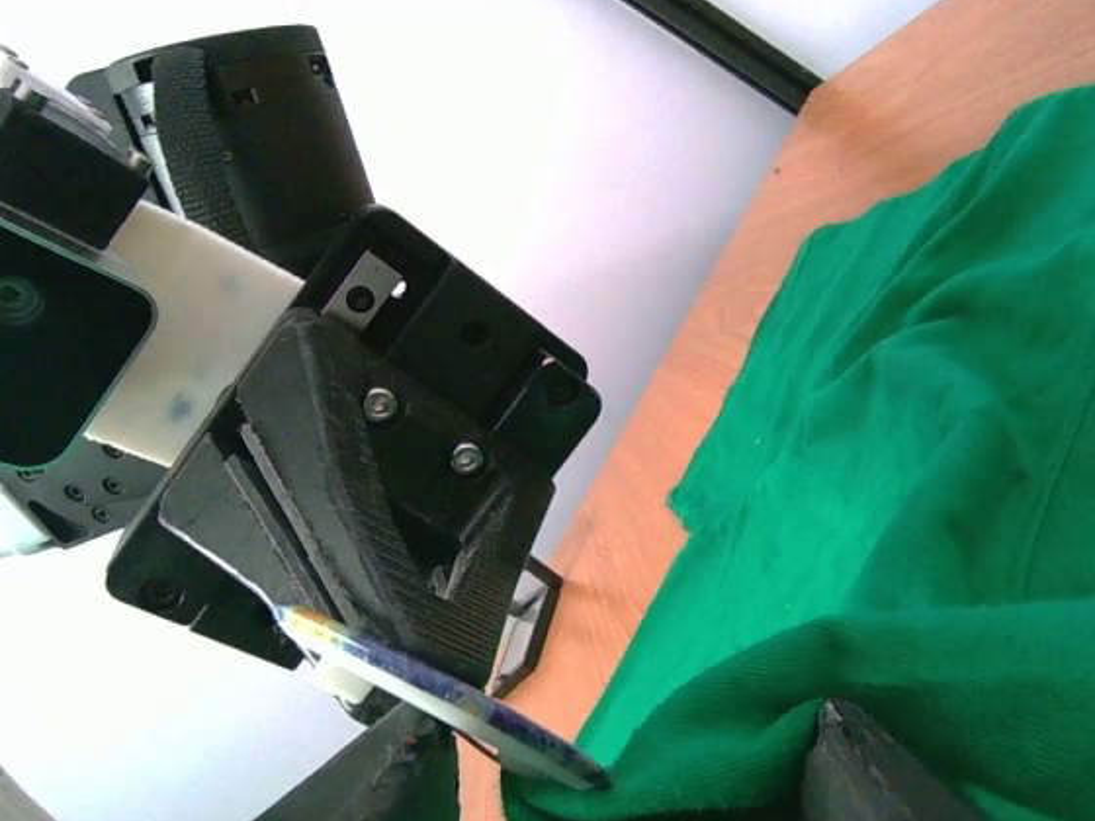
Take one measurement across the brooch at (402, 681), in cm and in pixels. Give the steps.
Physical span ≈ 4.4 cm
Endpoints: (274, 614), (603, 787)
Span in pixels = √((603 - 274)² + (787 - 614)²) = 372 px
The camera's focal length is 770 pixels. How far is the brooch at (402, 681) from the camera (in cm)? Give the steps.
Depth = focal length · physical span / span in pixels = 770 · 4.4 / 372 = 9.1 cm
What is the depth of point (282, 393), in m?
0.14
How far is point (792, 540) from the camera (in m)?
0.28
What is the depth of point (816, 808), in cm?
8.9
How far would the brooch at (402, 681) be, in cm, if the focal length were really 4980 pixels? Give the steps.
Depth = focal length · physical span / span in pixels = 4980 · 4.4 / 372 = 58.9 cm
